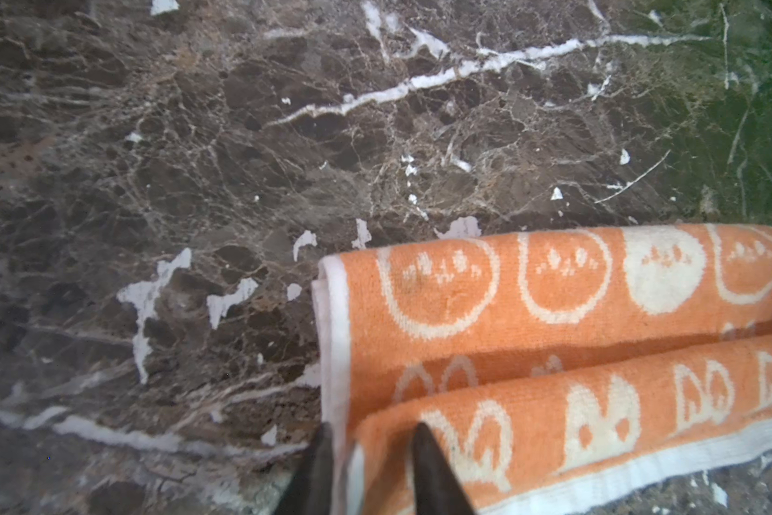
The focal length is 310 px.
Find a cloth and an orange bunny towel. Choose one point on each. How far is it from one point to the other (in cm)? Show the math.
Cloth: pixel (543, 340), depth: about 13.1 cm
Orange bunny towel: pixel (446, 315), depth: about 11.6 cm
Difference in the image plane: about 4.6 cm
Depth difference = 13.1 - 11.6 = 1.5 cm
Distance = sqrt(difference in the image plane^2 + depth difference^2) = sqrt(4.6^2 + 1.5^2) = 4.8 cm
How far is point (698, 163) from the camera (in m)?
0.19
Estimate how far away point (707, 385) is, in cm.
13.8
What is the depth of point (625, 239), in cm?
14.1
